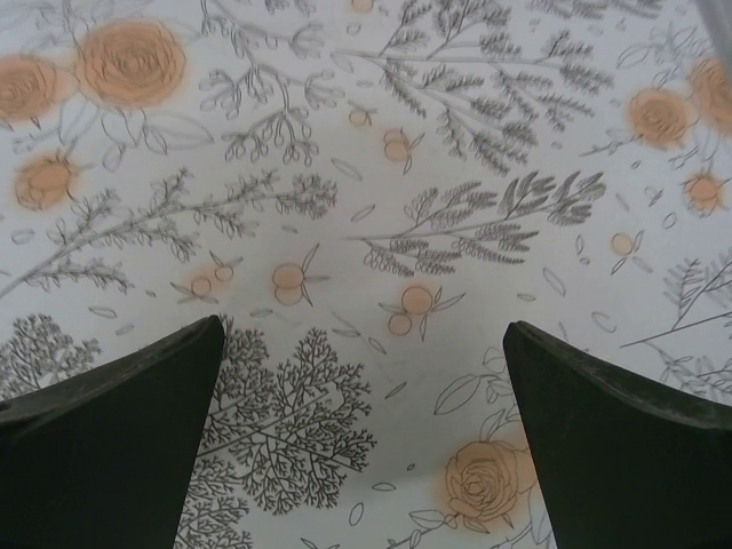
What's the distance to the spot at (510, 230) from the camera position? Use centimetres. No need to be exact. Around 18 cm.
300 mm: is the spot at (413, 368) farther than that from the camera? No.
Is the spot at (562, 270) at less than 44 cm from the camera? Yes.
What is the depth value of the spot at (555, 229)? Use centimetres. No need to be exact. Around 18 cm.
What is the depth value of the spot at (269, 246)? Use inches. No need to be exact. Around 6 in.
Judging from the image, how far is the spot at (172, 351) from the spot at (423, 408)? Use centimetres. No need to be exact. Around 9 cm.
